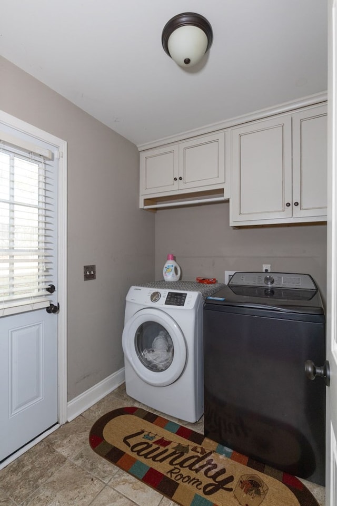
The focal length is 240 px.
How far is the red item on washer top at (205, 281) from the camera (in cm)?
233.0
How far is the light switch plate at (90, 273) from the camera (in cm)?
197.6
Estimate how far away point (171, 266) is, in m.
2.436
